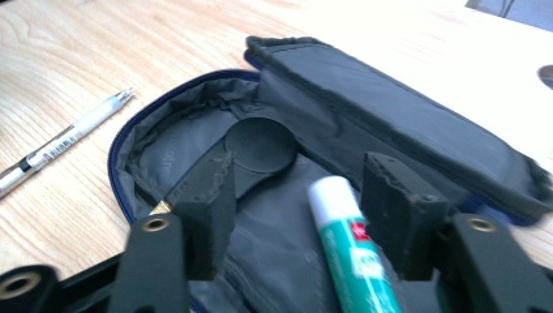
Input: Range to the case at (183, 137)?
A: 7.7 inches
B: 18.7 inches
C: 12.0 inches
Output: A: 7.7 inches
Input: What's the range from the camera to the pen at (65, 148)?
A: 4.8 inches
B: 23.1 inches
C: 8.1 inches
D: 13.7 inches
Output: C: 8.1 inches
Input: Please determine how far apart the case at (183, 137) and the pen at (65, 148) are.
A: 3.5 inches
B: 1.5 inches
C: 5.5 inches
D: 2.3 inches
Output: A: 3.5 inches
Input: does the camera sit more than 20 inches from the spot at pixel (110, 39)
A: Yes
B: No
Output: B: No
Input: How far back from the lens is the spot at pixel (475, 14)?
A: 6.1 inches
B: 2.9 inches
C: 12.9 inches
Output: C: 12.9 inches
Input: does the camera sit more than 9 inches from the spot at pixel (458, 131)
A: No
B: Yes
Output: A: No
Input: What is the true 3D distance from the spot at pixel (458, 131) to the spot at pixel (287, 63)?
A: 2.3 inches
B: 4.8 inches
C: 9.9 inches
Output: B: 4.8 inches
